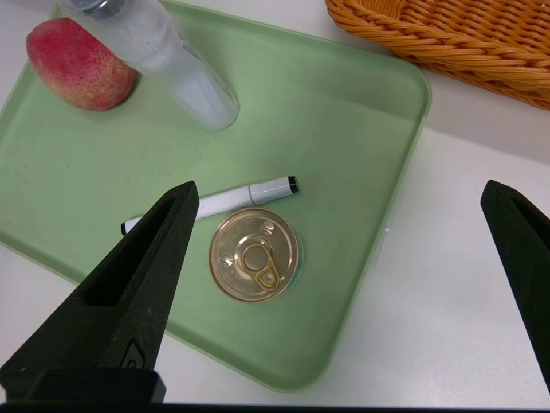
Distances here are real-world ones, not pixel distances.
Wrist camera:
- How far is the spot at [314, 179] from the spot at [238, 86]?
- About 4.4 in.
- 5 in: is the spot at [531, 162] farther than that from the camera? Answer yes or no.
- Yes.
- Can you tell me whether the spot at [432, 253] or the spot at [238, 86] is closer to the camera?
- The spot at [432, 253].
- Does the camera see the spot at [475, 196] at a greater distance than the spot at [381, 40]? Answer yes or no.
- Yes.
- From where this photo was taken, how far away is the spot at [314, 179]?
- About 11.7 in.
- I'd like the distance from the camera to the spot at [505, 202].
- About 3.7 in.
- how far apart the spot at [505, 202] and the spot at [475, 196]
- About 7.6 in.
